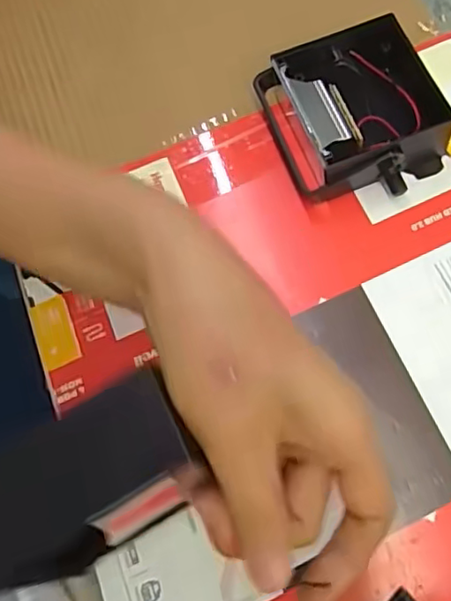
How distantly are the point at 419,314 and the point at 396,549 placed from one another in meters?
0.116

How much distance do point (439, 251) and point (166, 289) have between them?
17.9cm

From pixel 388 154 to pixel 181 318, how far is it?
0.167m

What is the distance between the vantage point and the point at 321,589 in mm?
229

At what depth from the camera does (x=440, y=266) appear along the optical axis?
32.1 centimetres

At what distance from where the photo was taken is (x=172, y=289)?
217mm

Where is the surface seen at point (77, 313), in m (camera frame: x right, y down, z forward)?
(-0.080, 0.004, 0.353)

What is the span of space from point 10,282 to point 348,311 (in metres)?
0.342

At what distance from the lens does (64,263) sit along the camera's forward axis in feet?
0.820

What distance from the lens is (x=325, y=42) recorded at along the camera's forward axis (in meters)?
0.335

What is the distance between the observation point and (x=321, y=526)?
235mm

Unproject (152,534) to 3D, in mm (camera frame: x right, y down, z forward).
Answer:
(-31, 109, 306)

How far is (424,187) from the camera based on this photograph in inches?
13.22

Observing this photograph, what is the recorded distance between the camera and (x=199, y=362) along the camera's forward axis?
8.23 inches

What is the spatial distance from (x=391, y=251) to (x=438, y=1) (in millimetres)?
198

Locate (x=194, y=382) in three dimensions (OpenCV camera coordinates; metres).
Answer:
(-0.008, 0.026, 0.209)

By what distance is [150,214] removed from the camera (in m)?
0.223
